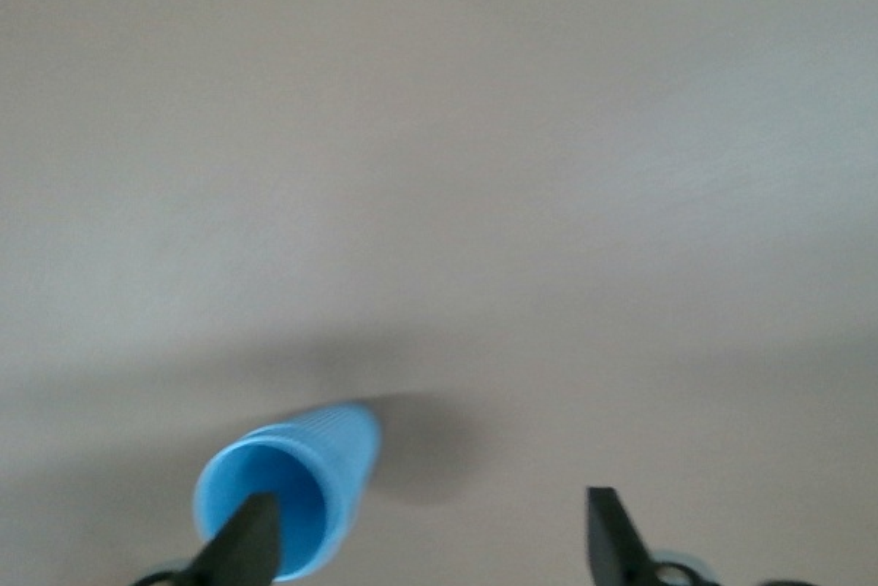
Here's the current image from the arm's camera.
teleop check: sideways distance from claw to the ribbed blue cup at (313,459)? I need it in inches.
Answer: left 2.7 in
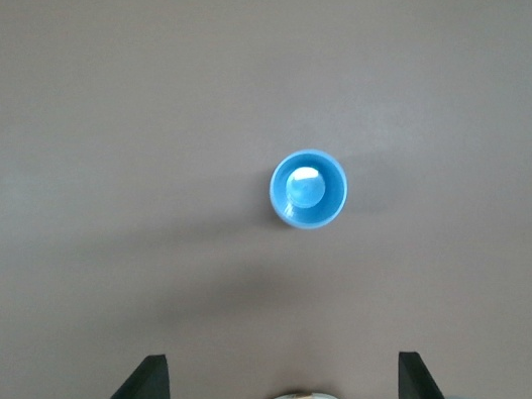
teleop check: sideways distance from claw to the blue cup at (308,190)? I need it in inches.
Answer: right 0.5 in
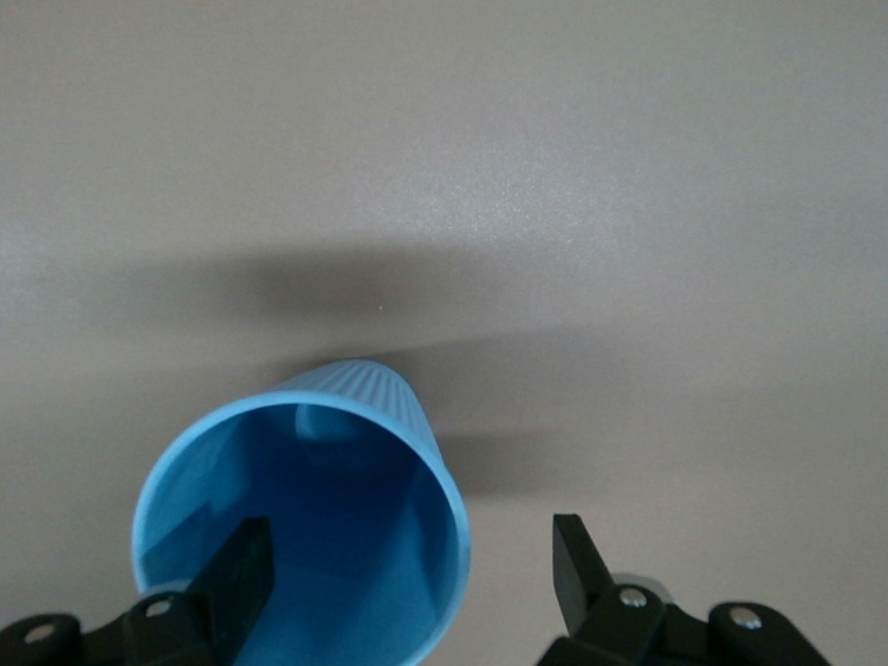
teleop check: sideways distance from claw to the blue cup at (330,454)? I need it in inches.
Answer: left 1.6 in
